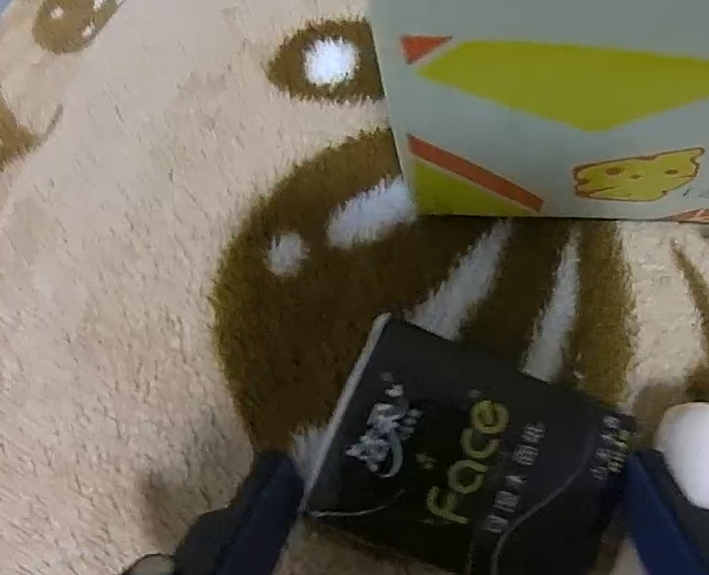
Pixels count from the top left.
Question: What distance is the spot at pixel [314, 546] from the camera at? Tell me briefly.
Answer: Estimated at 12.3 cm.

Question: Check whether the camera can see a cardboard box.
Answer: Yep

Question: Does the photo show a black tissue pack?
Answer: Yep

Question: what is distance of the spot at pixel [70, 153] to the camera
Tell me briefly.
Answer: About 18.3 cm from the camera.

